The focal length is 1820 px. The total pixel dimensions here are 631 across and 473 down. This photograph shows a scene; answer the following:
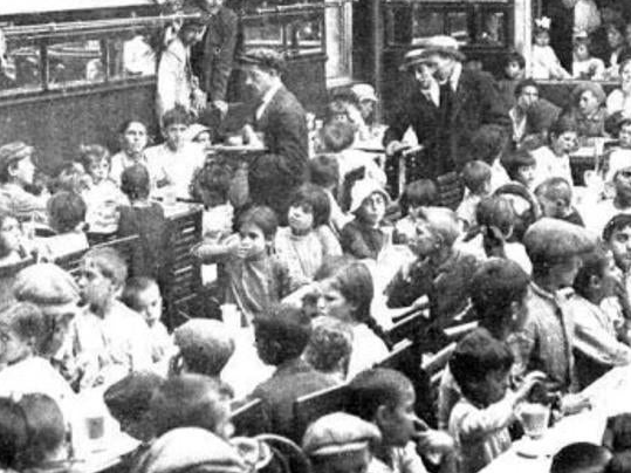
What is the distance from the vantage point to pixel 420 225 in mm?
8140

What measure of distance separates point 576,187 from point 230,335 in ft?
17.1

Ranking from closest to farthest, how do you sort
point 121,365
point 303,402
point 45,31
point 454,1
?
point 303,402
point 121,365
point 45,31
point 454,1

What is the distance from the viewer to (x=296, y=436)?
572cm

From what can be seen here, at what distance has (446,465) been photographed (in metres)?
6.05

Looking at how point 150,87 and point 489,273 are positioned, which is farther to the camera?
point 150,87

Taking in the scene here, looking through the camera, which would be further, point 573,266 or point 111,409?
point 573,266

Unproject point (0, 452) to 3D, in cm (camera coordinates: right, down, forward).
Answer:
(-86, 59, 499)

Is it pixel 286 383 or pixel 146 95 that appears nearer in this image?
pixel 286 383

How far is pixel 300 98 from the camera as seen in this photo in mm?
15762

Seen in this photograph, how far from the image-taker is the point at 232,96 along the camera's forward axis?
14.2m

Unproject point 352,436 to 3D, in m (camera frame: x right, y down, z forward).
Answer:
(0.10, 0.56, 5.07)

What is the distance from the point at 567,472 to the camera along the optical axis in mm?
5143

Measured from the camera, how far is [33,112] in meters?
12.2

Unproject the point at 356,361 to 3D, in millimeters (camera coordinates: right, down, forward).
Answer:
(152, 461, 6734)

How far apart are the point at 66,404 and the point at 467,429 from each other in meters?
1.35

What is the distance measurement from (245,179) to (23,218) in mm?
2453

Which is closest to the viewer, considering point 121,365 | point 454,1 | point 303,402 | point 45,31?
point 303,402

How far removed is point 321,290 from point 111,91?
251 inches

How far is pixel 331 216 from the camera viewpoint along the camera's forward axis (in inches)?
363

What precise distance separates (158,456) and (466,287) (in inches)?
117

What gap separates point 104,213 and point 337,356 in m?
3.51

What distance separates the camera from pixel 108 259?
285 inches
